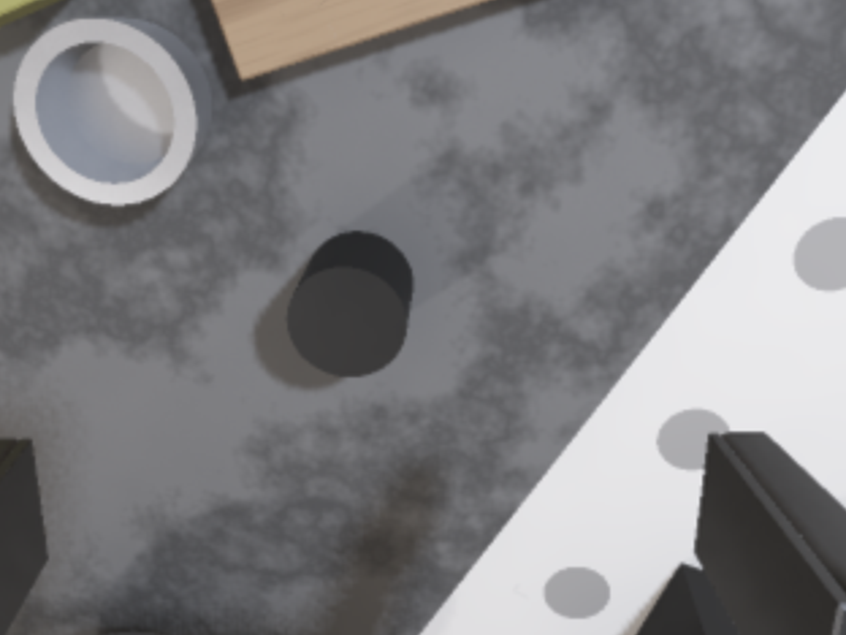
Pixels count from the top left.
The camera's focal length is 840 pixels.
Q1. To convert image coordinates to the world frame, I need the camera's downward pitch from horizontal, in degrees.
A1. 65°

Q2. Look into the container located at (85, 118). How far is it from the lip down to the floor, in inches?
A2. 0.4 inches

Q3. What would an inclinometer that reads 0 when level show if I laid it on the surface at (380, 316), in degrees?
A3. 0°

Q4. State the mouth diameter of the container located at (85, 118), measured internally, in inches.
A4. 1.0 inches

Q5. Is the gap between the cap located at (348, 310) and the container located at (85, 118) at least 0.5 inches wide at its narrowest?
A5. Yep

